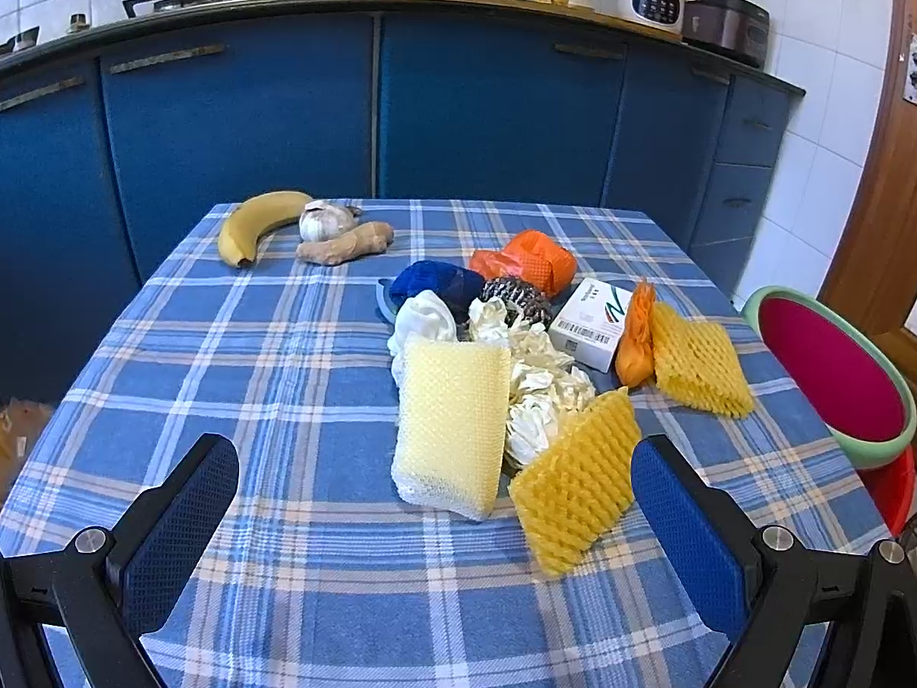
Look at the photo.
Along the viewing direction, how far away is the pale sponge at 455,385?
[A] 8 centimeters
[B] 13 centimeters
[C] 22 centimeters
[C] 22 centimeters
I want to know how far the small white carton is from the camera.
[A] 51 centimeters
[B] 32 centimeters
[B] 32 centimeters
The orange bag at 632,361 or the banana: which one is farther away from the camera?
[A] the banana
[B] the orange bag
[A] the banana
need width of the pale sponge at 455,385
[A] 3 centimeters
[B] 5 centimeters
[B] 5 centimeters
